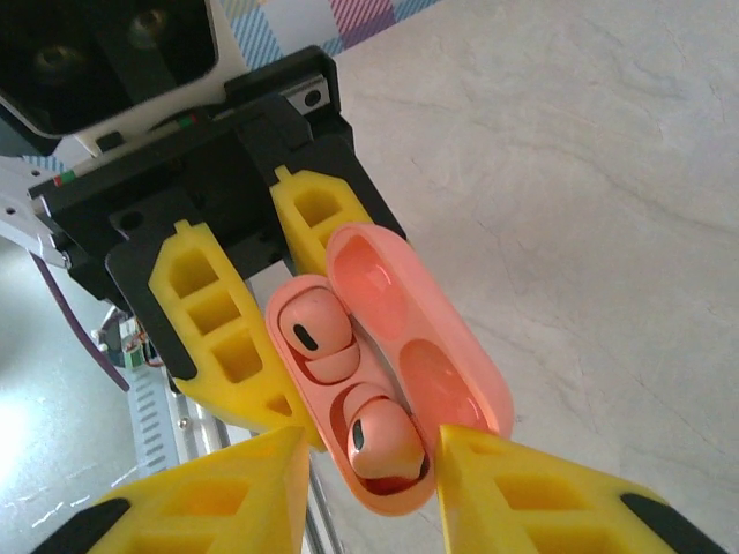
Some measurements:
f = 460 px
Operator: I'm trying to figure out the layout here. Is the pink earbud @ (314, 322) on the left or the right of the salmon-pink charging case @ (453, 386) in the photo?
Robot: Left
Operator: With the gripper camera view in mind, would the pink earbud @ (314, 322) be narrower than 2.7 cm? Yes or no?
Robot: Yes
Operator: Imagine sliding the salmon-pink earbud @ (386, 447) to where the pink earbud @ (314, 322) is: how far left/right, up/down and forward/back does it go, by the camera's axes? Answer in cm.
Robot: 1.5 cm left, then 2.4 cm up, then 1.1 cm forward
